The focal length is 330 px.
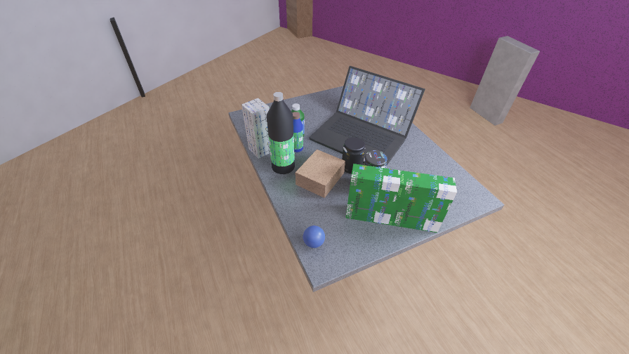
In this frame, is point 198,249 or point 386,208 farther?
point 198,249

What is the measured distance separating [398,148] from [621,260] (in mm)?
1663

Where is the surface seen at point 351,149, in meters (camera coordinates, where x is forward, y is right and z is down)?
(1.139, 0.129, -0.095)

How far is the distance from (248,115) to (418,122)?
79.65 inches

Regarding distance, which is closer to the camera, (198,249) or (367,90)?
(367,90)

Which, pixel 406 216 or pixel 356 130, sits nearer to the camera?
pixel 406 216

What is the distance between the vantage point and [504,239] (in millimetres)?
1978

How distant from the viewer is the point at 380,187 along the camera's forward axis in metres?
0.943

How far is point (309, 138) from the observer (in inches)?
53.19

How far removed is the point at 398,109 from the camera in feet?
4.416

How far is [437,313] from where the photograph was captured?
5.425 feet

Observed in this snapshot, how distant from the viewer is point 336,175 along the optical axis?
1.156 metres

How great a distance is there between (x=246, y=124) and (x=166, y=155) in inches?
59.75

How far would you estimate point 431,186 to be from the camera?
36.05 inches

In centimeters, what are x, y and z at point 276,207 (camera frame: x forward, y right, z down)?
(110.2, -12.7, 10.3)

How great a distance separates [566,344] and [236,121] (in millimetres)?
1879

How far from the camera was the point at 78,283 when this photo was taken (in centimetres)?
173.6
